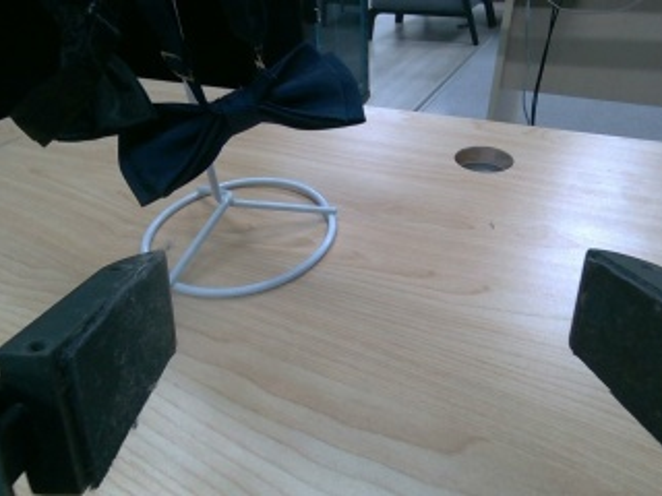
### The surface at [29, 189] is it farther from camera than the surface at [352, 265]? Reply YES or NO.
YES

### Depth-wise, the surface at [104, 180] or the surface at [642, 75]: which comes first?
surface at [104, 180]

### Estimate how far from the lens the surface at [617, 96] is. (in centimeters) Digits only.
128.8

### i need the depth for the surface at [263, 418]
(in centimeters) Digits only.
20.7

